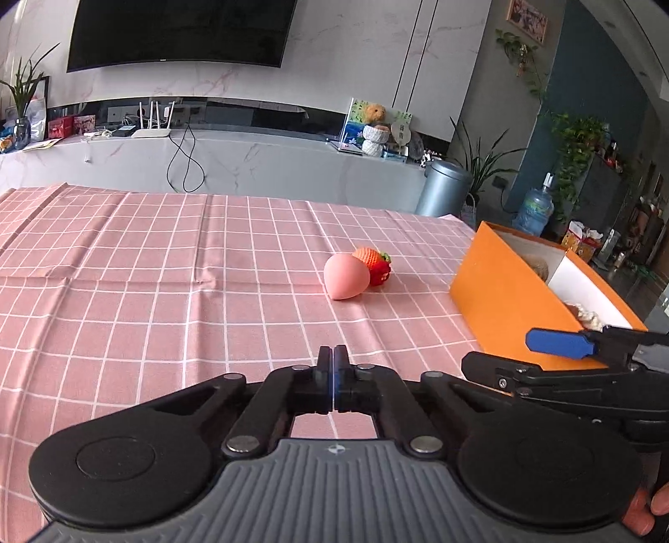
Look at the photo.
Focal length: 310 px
### With the gripper at the image centre, which of its sides is less likely to bump the orange box at <502, 300>, right or left?
left

### Suppose the image is cut down the middle and the two halves trade places. Would the part of the orange box at <502, 300> then sit in the left-hand half?
yes

